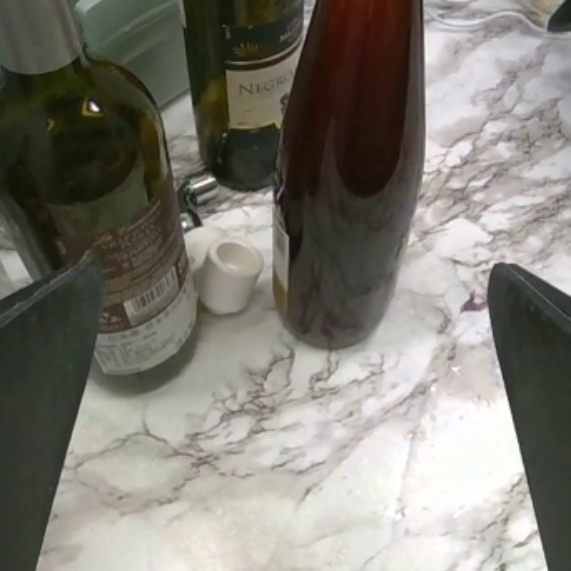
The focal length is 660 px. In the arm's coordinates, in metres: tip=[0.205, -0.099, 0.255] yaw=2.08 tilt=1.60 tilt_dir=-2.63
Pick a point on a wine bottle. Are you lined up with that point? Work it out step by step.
Wine bottle: at (69, 141)
Spot straight below the gripper: (287, 548)
Error right in the picture ~ -0.084 m
Error up in the picture ~ 0.087 m
Picture right, in the arm's axes = (cos(yaw), sin(yaw)) = (cos(2.08), sin(2.08)) = (-0.487, 0.873)
Picture up, in the arm's axes = (-sin(yaw), cos(yaw)) = (-0.873, -0.487)
Move = error right * picture right + error up * picture up = -0.084 * (-0.487, 0.873) + 0.087 * (-0.873, -0.487) = (-0.035, -0.116) m
Target = tip + move = (0.205, -0.099) + (-0.035, -0.116) = (0.170, -0.215) m
Length of the move = sqrt((-0.035)**2 + (-0.116)**2) = 0.121 m
Lined up (within 0.02 m)? 0.121 >= 0.02, so no
